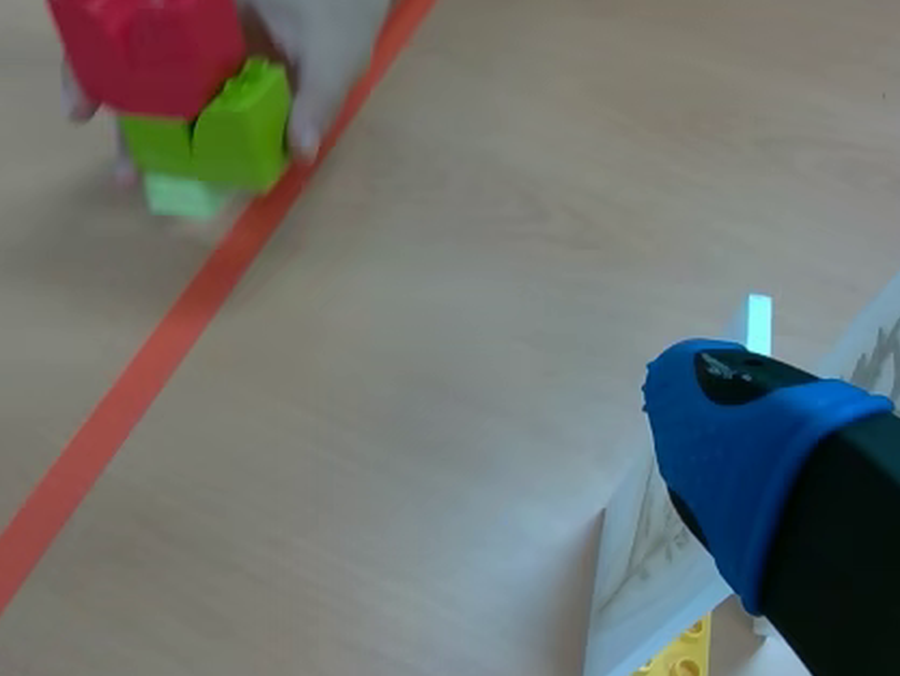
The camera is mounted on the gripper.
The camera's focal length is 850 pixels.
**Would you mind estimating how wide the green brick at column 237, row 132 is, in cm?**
Something like 3.7 centimeters.

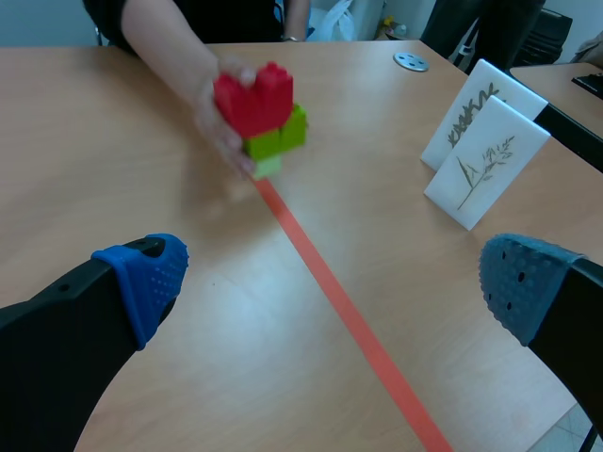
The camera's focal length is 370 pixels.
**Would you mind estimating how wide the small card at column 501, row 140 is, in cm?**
Something like 7.2 centimeters.

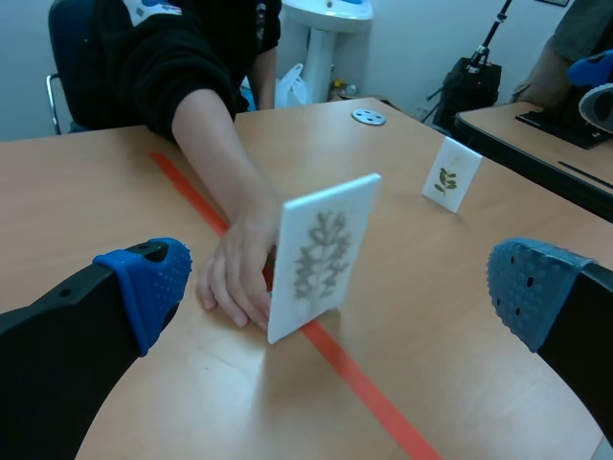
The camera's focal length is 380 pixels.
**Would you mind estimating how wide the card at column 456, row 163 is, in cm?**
Something like 5.9 centimeters.

